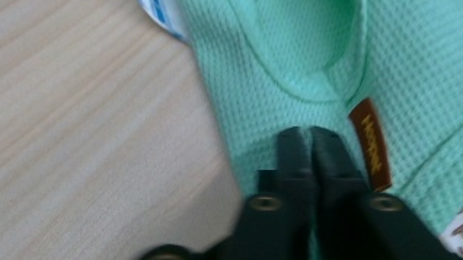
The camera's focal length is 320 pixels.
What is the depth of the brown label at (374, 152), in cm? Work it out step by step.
True size ≈ 2.8 cm
Edge pixels: (359, 104), (386, 187)
Size in pixels = sqrt((386 - 359)^2 + (187 - 104)^2) = 87 px
Depth = focal length * true size / size in pixels = 320 * 2.8 / 87 = 10.3 cm
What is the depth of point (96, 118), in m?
0.12
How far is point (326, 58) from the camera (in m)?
0.12
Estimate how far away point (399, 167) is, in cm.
9.4
